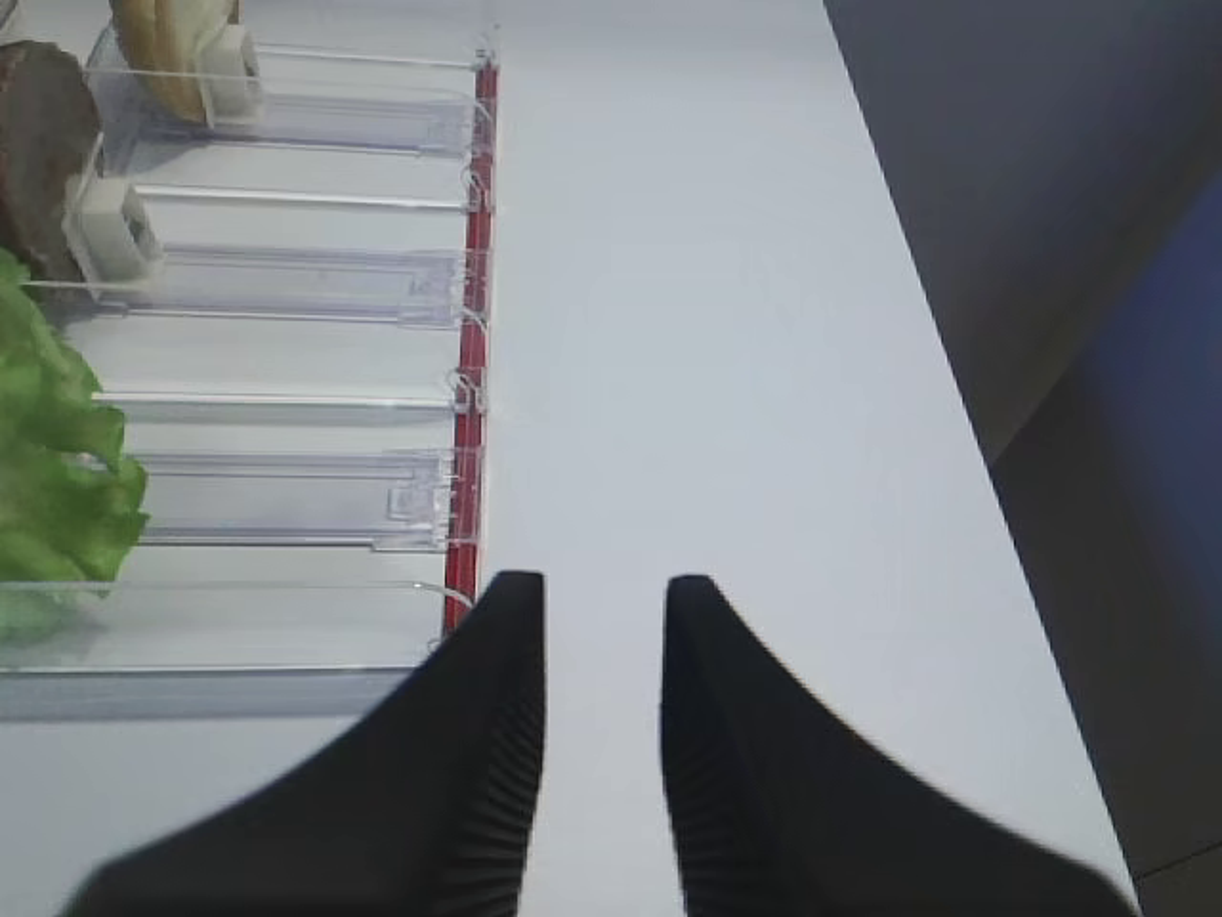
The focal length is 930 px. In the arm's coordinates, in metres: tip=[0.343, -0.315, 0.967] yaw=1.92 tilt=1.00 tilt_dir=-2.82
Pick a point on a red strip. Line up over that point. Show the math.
Red strip: at (472, 365)
Going straight down, the gripper lands at: (583, 882)
Error right in the image ≈ -0.048 m
Error up in the image ≈ 0.188 m
Image right, in the arm's axes = (cos(yaw), sin(yaw)) = (cos(1.92), sin(1.92)) = (-0.342, 0.940)
Image up, in the arm's axes = (-sin(yaw), cos(yaw)) = (-0.940, -0.342)
Move = error right × image right + error up × image up = -0.048 × (-0.342, 0.940) + 0.188 × (-0.940, -0.342) = (-0.160, -0.109) m
Goal = tip + move = (0.343, -0.315) + (-0.160, -0.109) = (0.183, -0.424) m
Distance to move = √((-0.160)² + (-0.109)²) = 0.194 m
Lined up already (within 0.02 m)? 0.194 ≥ 0.02, so no
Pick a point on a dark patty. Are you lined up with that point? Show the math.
Dark patty: at (35, 125)
Going straight down, the gripper lands at: (583, 882)
Error right in the image ≈ -0.187 m
Error up in the image ≈ 0.213 m
Image right, in the arm's axes = (cos(yaw), sin(yaw)) = (cos(1.92), sin(1.92)) = (-0.342, 0.940)
Image up, in the arm's axes = (-sin(yaw), cos(yaw)) = (-0.940, -0.342)
Move = error right × image right + error up × image up = -0.187 × (-0.342, 0.940) + 0.213 × (-0.940, -0.342) = (-0.136, -0.249) m
Goal = tip + move = (0.343, -0.315) + (-0.136, -0.249) = (0.207, -0.564) m
Distance to move = √((-0.136)² + (-0.249)²) = 0.284 m
Lined up (within 0.02 m)? 0.284 ≥ 0.02, so no
